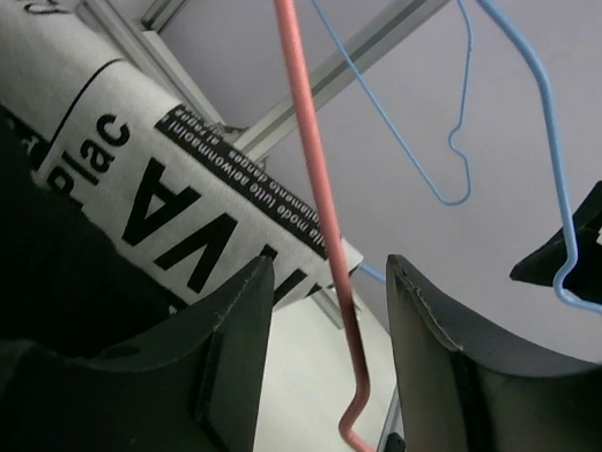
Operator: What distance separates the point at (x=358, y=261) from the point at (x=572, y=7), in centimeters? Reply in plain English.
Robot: Taking depth into account, the point at (x=358, y=261) and the point at (x=572, y=7) are 54.4 cm apart.
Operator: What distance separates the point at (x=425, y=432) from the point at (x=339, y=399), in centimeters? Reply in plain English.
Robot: Taking depth into account, the point at (x=425, y=432) and the point at (x=339, y=399) are 58.6 cm apart.
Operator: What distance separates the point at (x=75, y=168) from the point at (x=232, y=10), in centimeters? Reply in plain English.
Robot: Taking depth into account, the point at (x=75, y=168) and the point at (x=232, y=10) are 61.0 cm apart.
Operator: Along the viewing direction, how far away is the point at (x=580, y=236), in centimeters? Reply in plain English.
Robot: Looking through the camera, the point at (x=580, y=236) is about 36.7 cm away.
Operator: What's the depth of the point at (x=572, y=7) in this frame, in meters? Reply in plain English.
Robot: In camera coordinates, the point at (x=572, y=7) has a depth of 0.550 m.
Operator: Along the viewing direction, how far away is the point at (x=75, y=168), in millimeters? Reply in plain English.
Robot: The point at (x=75, y=168) lies at roughly 215 mm from the camera.
